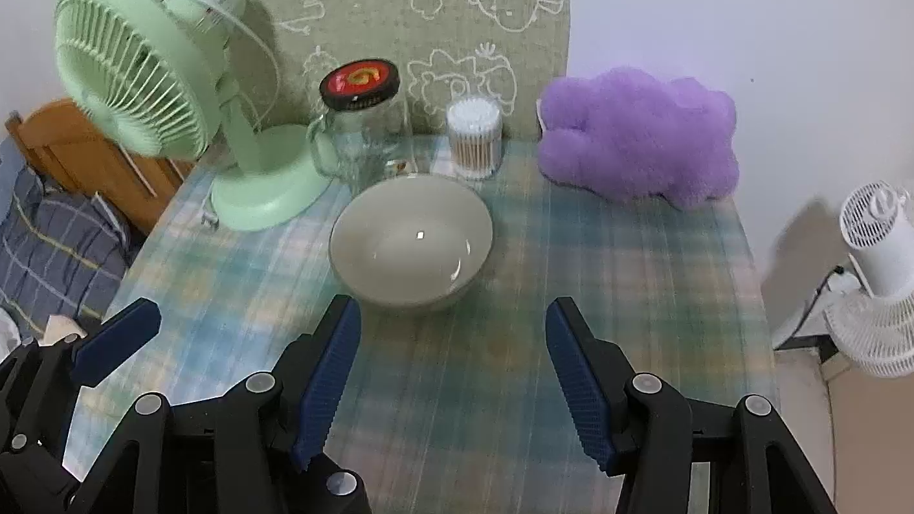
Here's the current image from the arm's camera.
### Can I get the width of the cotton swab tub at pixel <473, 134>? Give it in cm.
5.5 centimeters.

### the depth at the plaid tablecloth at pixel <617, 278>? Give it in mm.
336 millimeters.

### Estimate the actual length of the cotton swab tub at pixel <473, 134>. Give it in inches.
3.5 inches.

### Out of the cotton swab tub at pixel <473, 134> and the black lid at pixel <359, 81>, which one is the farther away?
The cotton swab tub.

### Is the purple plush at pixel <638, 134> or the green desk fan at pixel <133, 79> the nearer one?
The green desk fan.

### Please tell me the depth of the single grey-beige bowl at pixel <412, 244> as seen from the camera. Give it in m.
0.346 meters.

